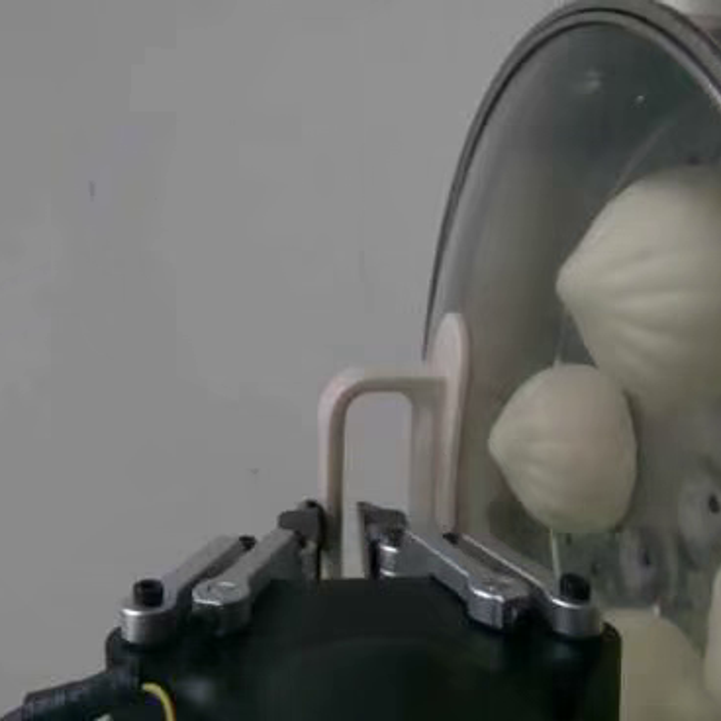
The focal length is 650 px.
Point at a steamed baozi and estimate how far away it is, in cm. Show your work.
Pixel: (561, 435)
Edge pixels: (530, 378), (614, 524)
Span in the image = √((614 - 530)² + (524 - 378)²) = 168 px
Actual span ≈ 7.2 cm
Depth = focal length × actual span / span in the image = 650 × 7.2 / 168 = 27.9 cm
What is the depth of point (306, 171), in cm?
51.2
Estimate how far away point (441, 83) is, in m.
0.509
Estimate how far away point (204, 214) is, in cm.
51.3
